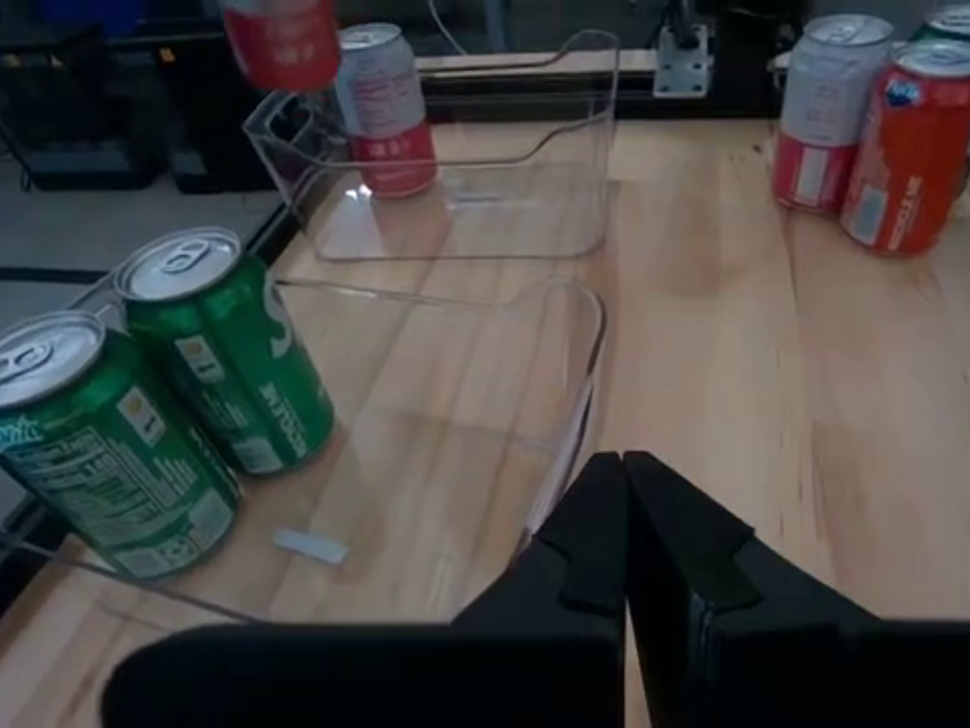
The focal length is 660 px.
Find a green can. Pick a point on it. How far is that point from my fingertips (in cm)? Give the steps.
Where the fingertips would meet: at (613, 485), depth ≈ 11.0 cm
Green can: at (77, 423), depth ≈ 24.1 cm
Ahead = object depth − fingertip depth = 24.1 − 11.0 = 13.1 cm
Right of the fingertips ≈ -18.7 cm
Down from the fingertips ≈ 0.1 cm
Distance = √(ahead² + right² + down²) = √(13.1² + (-18.7)² + 0.1²) = 22.8 cm
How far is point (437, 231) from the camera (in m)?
0.524
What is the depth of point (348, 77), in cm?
48.6
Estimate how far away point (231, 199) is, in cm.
240.9
